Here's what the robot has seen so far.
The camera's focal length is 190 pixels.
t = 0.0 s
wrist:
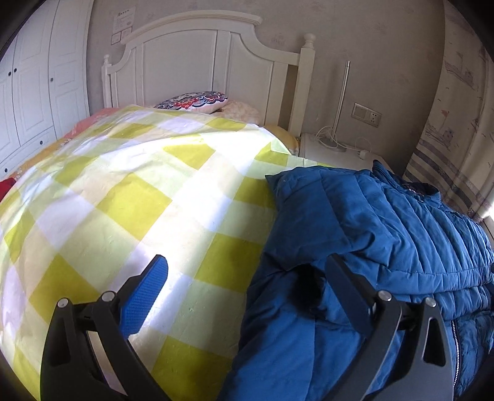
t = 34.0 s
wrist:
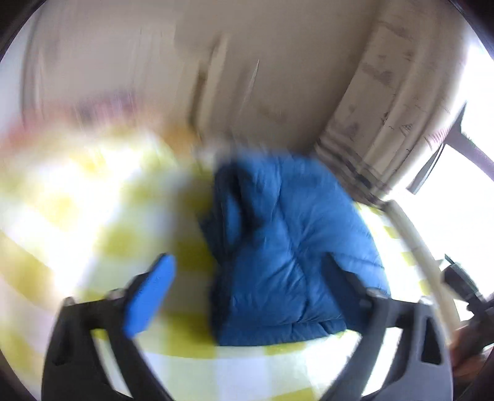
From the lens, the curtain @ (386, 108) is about 60.1 centimeters away.
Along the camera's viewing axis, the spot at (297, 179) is 30.0 centimeters out.
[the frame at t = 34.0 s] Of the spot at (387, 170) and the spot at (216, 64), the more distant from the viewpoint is the spot at (216, 64).
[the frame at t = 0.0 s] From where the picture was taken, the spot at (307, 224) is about 14.4 centimeters away.
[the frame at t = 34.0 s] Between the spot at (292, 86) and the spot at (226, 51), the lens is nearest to the spot at (226, 51).
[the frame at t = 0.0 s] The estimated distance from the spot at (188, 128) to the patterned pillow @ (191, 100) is 55.5 centimeters.
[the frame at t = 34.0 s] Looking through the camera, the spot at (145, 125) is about 72.8 centimeters away.
